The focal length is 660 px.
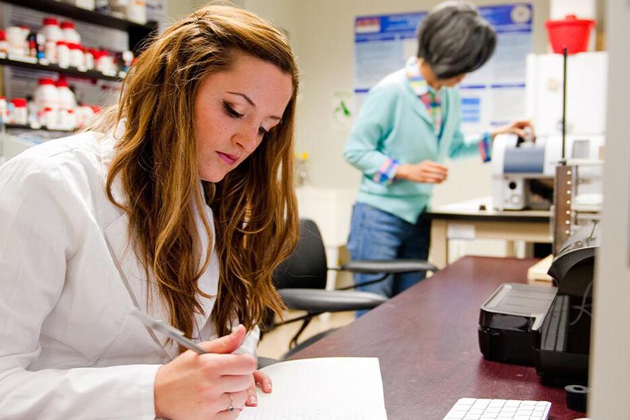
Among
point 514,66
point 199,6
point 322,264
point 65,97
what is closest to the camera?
point 199,6

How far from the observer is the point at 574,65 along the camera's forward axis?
3850mm

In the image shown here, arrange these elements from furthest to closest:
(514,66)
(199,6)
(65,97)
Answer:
(514,66), (65,97), (199,6)

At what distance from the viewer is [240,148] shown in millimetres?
1039

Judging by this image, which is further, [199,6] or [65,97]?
[65,97]

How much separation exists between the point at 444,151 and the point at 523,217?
402mm

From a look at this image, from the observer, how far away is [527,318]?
1104mm

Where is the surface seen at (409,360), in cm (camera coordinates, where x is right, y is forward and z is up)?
(16, 114, -26)

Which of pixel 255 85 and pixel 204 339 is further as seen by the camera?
pixel 204 339

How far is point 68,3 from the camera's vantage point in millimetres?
2920

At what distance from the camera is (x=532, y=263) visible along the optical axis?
7.11 feet

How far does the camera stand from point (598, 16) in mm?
3998

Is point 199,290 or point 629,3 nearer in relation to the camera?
point 629,3

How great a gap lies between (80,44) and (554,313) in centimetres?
273

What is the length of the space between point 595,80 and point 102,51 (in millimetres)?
2703

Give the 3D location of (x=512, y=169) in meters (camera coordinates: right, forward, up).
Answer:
(0.78, 2.60, 0.16)

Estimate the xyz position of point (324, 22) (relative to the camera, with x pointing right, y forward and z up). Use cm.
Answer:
(7, 492, 141)

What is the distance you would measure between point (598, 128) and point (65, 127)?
290cm

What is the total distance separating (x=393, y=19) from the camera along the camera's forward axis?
15.6 ft

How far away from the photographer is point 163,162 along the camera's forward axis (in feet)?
3.31

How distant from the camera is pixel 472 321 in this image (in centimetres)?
141

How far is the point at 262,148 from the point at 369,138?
1.21 meters

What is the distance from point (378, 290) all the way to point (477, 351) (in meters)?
1.19
